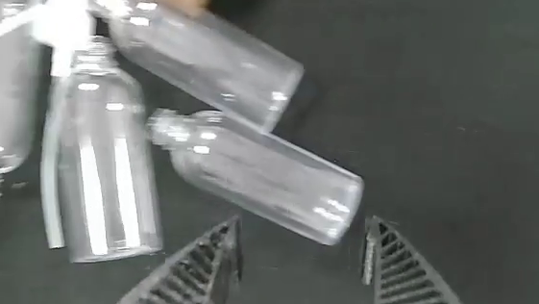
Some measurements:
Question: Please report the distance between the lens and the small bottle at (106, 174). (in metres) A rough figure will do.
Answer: I'd say 0.21 metres.

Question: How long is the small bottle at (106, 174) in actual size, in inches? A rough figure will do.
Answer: About 4 inches, I think.

